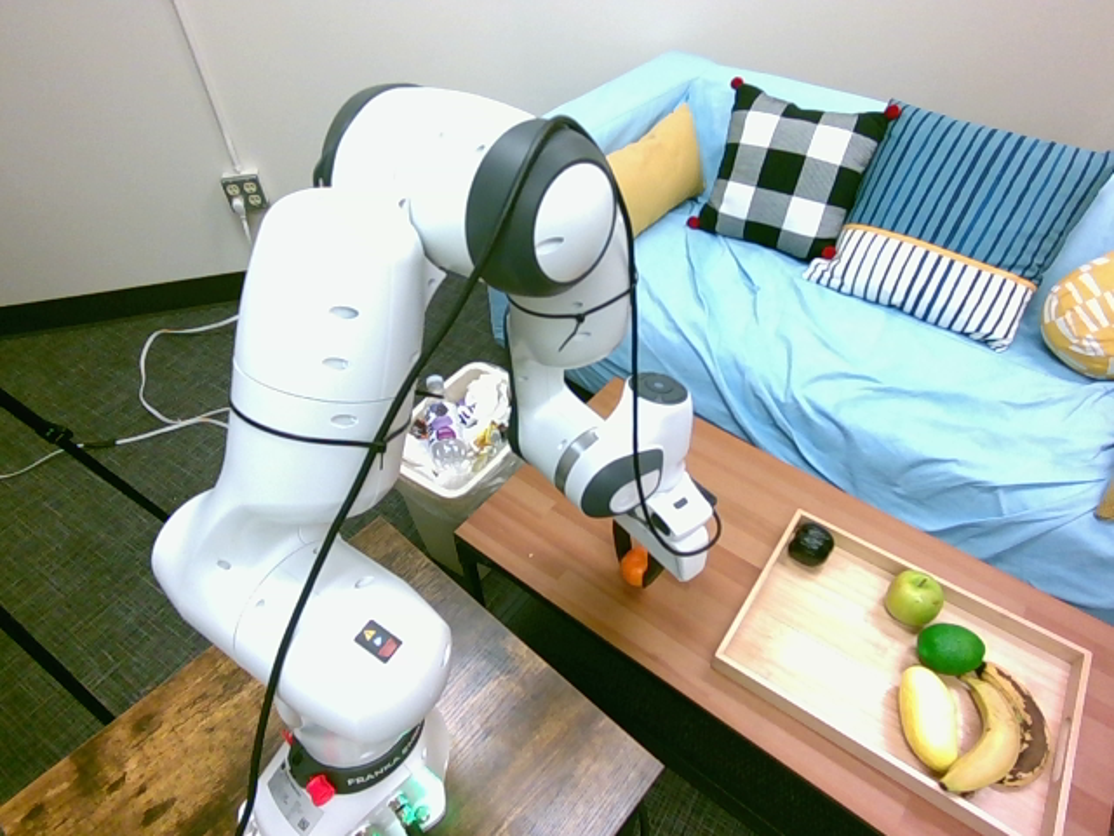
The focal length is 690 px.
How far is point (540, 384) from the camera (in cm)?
72.7
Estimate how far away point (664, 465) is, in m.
0.751
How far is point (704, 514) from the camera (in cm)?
83.0
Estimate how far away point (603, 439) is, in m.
0.742
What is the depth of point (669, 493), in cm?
83.5
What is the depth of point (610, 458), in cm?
72.7
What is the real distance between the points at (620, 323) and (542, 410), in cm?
22.5
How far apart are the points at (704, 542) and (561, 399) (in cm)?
25.4
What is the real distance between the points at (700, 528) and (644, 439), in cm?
16.9
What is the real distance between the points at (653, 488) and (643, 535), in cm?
16.7
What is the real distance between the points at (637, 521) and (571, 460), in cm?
20.4
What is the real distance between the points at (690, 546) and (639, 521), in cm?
8.9
